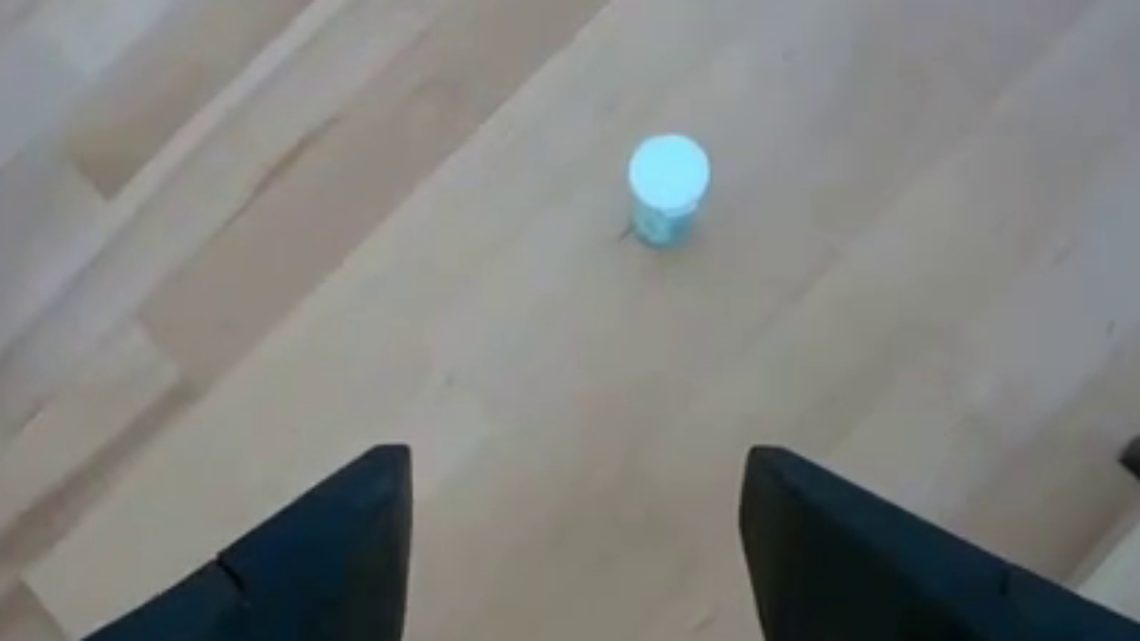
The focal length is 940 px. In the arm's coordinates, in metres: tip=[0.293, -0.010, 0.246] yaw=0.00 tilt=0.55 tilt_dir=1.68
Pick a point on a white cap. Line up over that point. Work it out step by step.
White cap: pixel (671, 171)
Where the gripper would land: (565, 521)
Error right in the image ≈ 0.037 m
Error up in the image ≈ 0.115 m
Image right, in the arm's axes = (cos(yaw), sin(yaw)) = (cos(0.00), sin(0.00)) = (1.000, 0.000)
Image up, in the arm's axes = (-sin(yaw), cos(yaw)) = (0.000, 1.000)
Move = error right * image right + error up * image up = 0.037 * (1.000, 0.000) + 0.115 * (0.000, 1.000) = (0.037, 0.115) m
Target = tip + move = (0.293, -0.010) + (0.037, 0.115) = (0.330, 0.105) m
Distance to move = sqrt(0.037^2 + 0.115^2) = 0.121 m
Lined up to begin with (within 0.02 m)? 0.121 >= 0.02, so no
